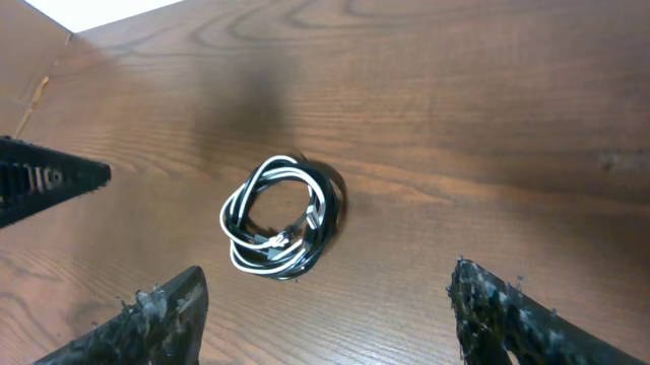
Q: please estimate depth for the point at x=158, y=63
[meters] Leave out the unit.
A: 0.584
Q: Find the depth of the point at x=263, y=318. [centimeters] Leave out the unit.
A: 32.0
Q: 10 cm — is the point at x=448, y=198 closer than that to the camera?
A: nope
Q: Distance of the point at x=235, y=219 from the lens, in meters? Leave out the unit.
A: 0.358
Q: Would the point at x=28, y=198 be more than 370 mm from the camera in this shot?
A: nope
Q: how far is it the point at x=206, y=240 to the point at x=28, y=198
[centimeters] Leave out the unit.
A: 19.5
